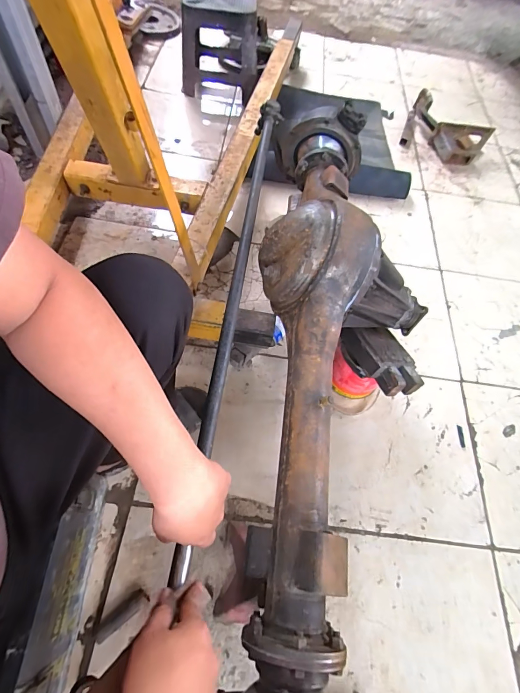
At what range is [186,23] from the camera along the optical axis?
1.15 meters

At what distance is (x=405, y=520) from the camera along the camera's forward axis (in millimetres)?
772

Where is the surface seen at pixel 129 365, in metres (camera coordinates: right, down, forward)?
(-0.128, 0.018, 0.337)

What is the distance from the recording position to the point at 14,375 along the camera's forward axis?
384 mm

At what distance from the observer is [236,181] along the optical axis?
3.334ft

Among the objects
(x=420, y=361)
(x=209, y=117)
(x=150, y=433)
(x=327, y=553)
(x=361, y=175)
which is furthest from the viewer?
(x=209, y=117)

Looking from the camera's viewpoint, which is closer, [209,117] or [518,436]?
[518,436]

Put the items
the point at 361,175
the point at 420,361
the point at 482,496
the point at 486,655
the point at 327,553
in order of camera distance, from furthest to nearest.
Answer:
the point at 361,175, the point at 420,361, the point at 482,496, the point at 486,655, the point at 327,553

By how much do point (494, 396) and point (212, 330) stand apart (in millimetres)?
746

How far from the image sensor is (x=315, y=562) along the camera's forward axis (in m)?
0.42

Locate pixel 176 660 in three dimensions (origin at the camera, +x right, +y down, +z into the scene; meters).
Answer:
(-0.070, 0.262, 0.288)

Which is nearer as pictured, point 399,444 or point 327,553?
point 327,553

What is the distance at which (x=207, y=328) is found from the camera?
0.79 metres

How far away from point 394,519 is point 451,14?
212.0cm

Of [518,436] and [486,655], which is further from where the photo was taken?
[518,436]

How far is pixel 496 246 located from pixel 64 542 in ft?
4.51

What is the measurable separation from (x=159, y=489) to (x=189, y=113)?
4.977 ft

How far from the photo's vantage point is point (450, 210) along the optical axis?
3.903 ft

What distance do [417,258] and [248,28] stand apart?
981 mm

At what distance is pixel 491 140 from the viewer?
1.31 meters

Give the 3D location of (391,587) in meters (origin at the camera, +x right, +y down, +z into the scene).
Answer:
(0.266, 0.490, 0.710)

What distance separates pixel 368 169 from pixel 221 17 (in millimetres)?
724

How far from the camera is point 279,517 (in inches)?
18.67
